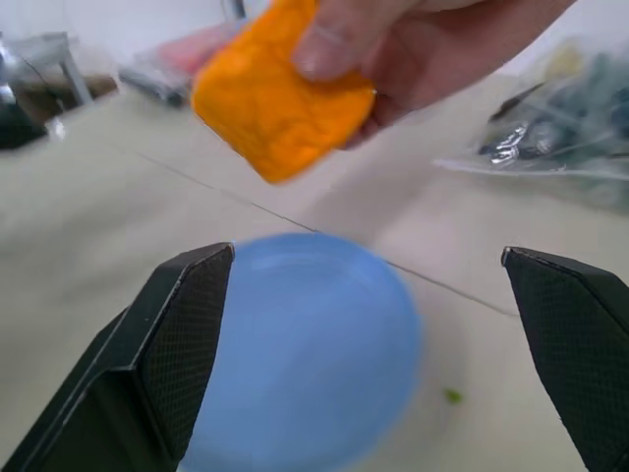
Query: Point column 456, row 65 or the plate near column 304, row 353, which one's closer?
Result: point column 456, row 65
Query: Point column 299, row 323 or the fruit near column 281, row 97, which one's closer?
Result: fruit near column 281, row 97
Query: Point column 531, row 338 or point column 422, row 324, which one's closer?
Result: point column 531, row 338
